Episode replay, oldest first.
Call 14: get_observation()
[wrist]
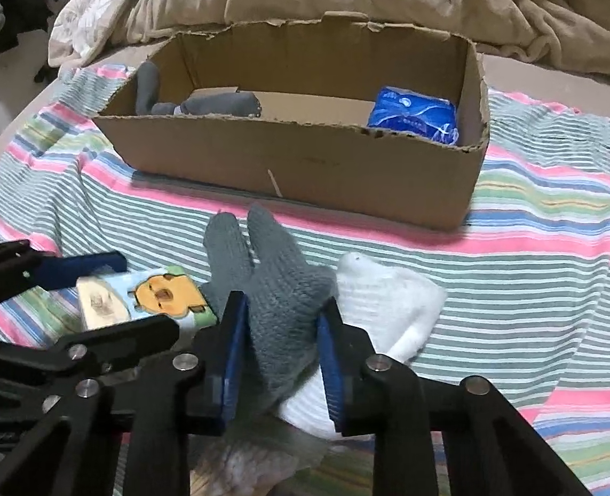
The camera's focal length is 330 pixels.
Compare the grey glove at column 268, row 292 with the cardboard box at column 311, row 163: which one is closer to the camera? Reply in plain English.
Of the grey glove at column 268, row 292 and the cardboard box at column 311, row 163, the shallower in depth is the grey glove.
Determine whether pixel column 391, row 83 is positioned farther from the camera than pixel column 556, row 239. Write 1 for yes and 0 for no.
1
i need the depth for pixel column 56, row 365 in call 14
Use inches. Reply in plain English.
Pixel column 56, row 365 in call 14 is at a depth of 3.3 inches.
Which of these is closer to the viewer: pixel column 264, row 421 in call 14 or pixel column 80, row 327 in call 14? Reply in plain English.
For pixel column 264, row 421 in call 14 versus pixel column 80, row 327 in call 14, closer to the camera is pixel column 264, row 421 in call 14.
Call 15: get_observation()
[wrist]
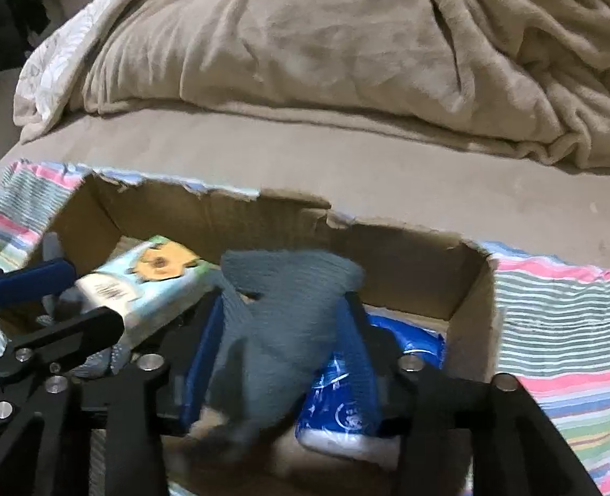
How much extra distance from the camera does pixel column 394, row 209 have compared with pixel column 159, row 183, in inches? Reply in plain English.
Pixel column 394, row 209 is farther from the camera than pixel column 159, row 183 by 3.6 inches.
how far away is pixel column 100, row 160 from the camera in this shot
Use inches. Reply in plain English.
Pixel column 100, row 160 lies at roughly 14.5 inches from the camera.
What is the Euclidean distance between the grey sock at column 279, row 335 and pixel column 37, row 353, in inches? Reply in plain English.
Taking depth into account, the grey sock at column 279, row 335 and pixel column 37, row 353 are 4.0 inches apart.
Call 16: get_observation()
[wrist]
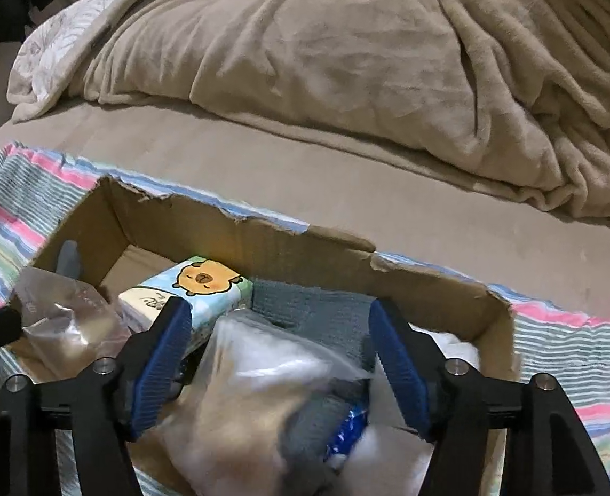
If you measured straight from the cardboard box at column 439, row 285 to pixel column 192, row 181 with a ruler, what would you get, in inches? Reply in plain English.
The direct distance between the cardboard box at column 439, row 285 and pixel column 192, row 181 works out to 10.2 inches.
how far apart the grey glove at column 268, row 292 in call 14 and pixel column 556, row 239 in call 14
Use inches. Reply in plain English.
Pixel column 556, row 239 in call 14 lies at a distance from the grey glove at column 268, row 292 in call 14 of about 6.5 inches.
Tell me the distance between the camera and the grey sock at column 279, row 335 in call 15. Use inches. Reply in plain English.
Along the camera's viewing axis, the grey sock at column 279, row 335 in call 15 is 5.5 inches out.
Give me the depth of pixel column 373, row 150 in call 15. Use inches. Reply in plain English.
From the lens, pixel column 373, row 150 in call 15 is about 12.2 inches away.
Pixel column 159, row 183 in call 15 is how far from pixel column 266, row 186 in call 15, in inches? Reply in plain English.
distance from pixel column 266, row 186 in call 15 to pixel column 159, row 183 in call 15 is roughly 5.3 inches
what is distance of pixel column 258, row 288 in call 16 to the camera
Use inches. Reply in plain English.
Along the camera's viewing axis, pixel column 258, row 288 in call 16 is 7.5 inches out.
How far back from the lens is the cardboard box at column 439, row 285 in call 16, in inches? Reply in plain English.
Looking through the camera, the cardboard box at column 439, row 285 in call 16 is about 5.8 inches away.
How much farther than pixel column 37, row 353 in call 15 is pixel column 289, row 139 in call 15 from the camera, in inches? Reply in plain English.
Depth-wise, pixel column 289, row 139 in call 15 exceeds pixel column 37, row 353 in call 15 by 9.7 inches.
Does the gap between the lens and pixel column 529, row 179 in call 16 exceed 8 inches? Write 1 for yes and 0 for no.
1
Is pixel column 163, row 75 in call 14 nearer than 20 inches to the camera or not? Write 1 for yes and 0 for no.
1
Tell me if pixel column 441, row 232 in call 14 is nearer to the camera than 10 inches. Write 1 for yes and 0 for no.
1
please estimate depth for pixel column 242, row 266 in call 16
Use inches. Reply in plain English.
The z-distance from the camera to pixel column 242, row 266 in call 16 is 7.6 inches.
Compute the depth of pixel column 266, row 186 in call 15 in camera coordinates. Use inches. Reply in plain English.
Pixel column 266, row 186 in call 15 lies at roughly 11.7 inches from the camera.
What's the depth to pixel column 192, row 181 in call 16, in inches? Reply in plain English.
The camera sees pixel column 192, row 181 in call 16 at a depth of 12.4 inches.
